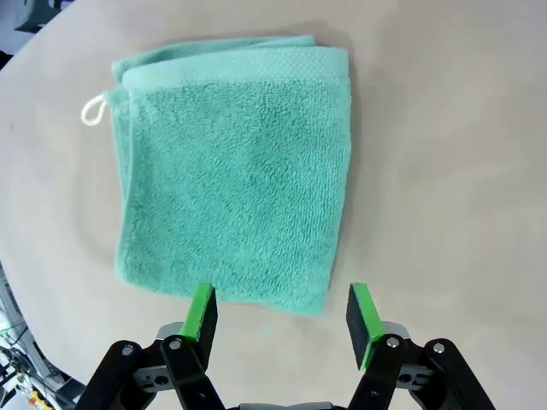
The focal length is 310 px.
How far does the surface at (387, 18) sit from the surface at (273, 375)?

Somewhere around 31.2 centimeters.

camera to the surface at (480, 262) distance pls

It's 17.9 centimeters away.

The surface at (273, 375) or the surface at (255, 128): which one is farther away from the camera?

That would be the surface at (273, 375).

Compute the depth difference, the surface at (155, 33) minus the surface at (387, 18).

I'd say 5.2 centimeters.

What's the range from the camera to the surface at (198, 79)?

The depth is 17.6 centimeters.

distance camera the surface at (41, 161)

Roughly 30.6 centimeters.

